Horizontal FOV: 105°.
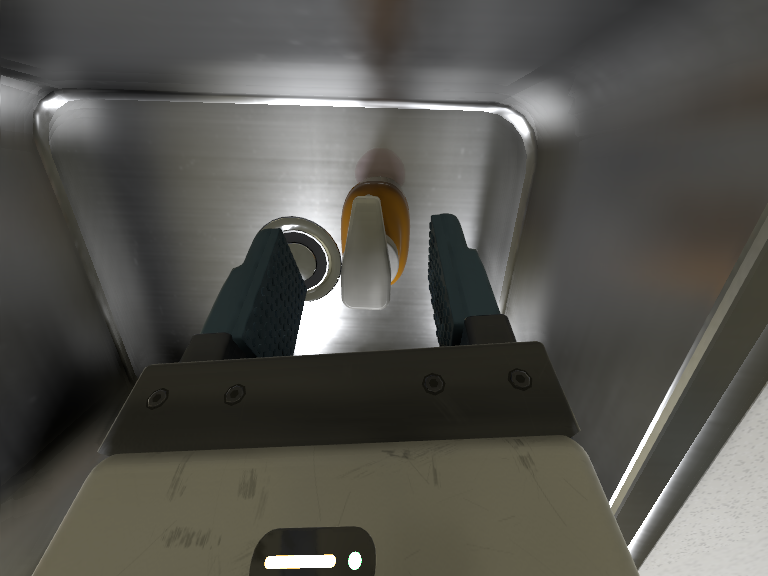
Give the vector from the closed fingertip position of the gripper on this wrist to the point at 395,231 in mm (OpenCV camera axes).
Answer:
(17, -21, 54)

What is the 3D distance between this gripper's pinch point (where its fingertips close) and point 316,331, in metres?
0.221

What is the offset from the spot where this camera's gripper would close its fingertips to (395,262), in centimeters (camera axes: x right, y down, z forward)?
(1.6, 0.0, 2.8)

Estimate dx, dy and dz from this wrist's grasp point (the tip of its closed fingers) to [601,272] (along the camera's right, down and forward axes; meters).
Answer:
(0.146, 0.004, 0.054)

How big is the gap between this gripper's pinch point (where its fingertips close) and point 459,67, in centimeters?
13.4

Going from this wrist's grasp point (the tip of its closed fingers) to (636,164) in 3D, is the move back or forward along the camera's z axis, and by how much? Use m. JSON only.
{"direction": "forward", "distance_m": 0.030}

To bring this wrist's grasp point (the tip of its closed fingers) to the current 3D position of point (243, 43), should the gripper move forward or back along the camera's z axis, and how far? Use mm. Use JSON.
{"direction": "forward", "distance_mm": 21}

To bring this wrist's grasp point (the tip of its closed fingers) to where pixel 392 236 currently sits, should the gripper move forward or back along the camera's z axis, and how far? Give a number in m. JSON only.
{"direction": "forward", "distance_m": 0.051}

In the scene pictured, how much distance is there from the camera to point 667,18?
113 millimetres

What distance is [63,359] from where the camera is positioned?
11.34 inches

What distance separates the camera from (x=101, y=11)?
126 millimetres

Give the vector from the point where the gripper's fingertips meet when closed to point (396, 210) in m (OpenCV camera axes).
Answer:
(0.018, -0.036, 0.060)

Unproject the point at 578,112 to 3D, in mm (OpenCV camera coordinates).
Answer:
(127, -114, 191)

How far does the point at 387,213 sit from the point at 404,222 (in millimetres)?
17

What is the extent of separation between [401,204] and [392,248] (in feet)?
0.171

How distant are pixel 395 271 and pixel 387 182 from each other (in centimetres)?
7.5

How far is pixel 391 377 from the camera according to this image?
0.064 m

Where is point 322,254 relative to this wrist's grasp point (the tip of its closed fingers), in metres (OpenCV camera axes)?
(-0.052, -0.019, 0.164)

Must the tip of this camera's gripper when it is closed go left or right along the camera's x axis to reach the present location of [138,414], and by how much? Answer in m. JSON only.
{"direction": "left", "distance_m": 0.043}

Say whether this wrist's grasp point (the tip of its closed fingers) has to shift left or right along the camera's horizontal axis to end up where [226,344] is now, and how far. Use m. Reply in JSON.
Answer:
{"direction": "left", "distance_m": 0.034}
